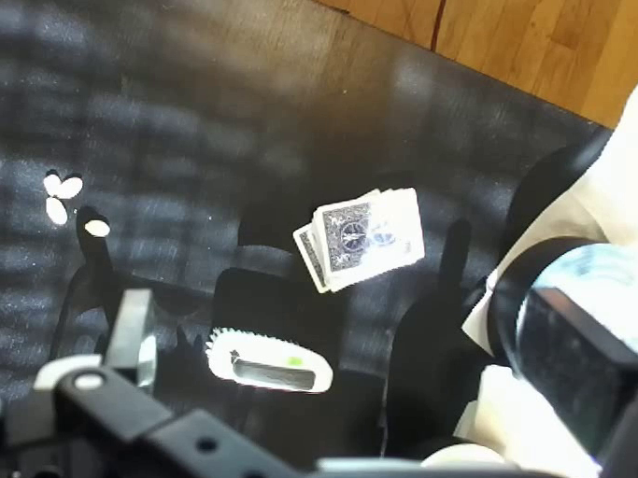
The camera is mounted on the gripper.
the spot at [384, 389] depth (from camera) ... 0.658 meters
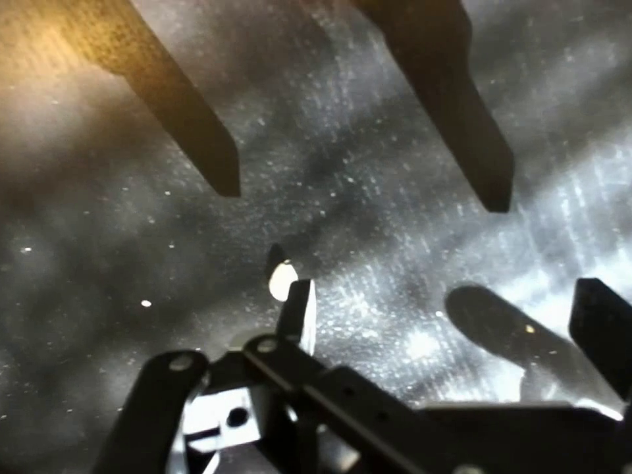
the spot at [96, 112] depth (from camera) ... 0.171 meters
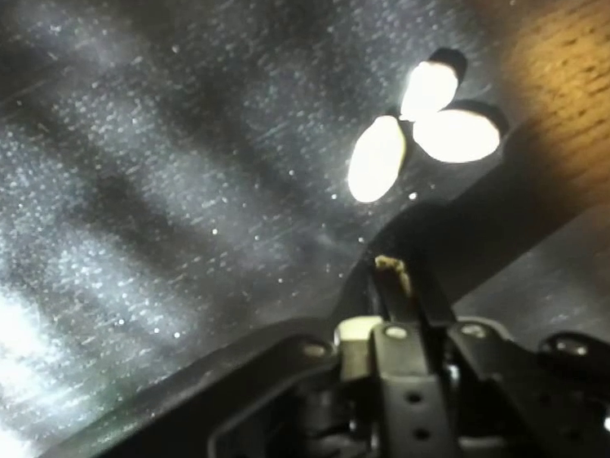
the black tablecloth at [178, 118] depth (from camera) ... 0.156 meters
